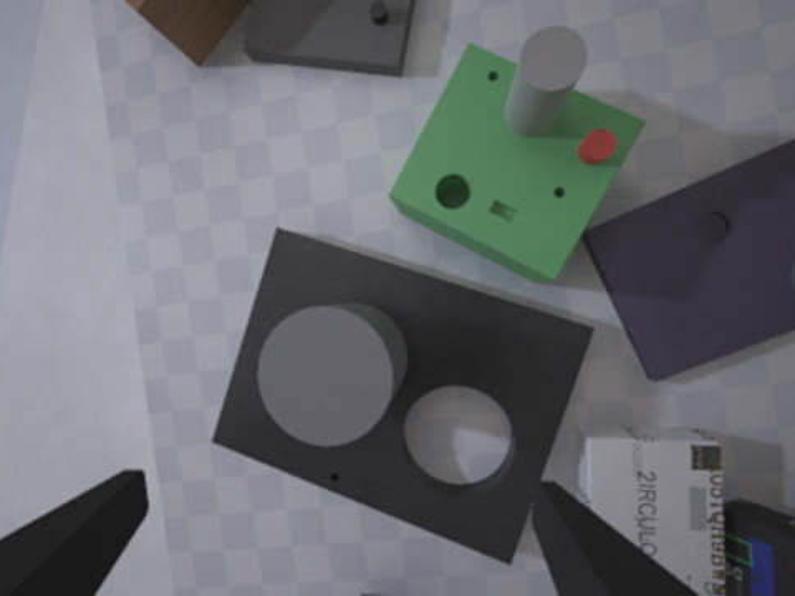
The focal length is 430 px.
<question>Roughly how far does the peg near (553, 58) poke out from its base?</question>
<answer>4.1 centimeters.</answer>
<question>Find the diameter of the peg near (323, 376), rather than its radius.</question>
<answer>5.4 centimeters.</answer>
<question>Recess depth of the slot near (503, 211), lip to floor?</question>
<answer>0.4 centimeters.</answer>
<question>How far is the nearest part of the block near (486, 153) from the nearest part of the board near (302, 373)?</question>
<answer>1.2 centimeters.</answer>
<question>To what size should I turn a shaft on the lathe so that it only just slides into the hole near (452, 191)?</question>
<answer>1.5 centimeters.</answer>
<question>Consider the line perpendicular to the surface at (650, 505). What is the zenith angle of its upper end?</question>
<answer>0 degrees.</answer>
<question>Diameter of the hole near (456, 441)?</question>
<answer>5.4 centimeters.</answer>
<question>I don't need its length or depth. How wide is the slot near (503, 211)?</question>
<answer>0.5 centimeters.</answer>
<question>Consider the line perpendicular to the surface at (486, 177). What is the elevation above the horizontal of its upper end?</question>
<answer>90 degrees.</answer>
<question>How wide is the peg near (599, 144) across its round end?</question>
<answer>1.2 centimeters.</answer>
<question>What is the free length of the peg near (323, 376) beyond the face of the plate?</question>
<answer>5.3 centimeters.</answer>
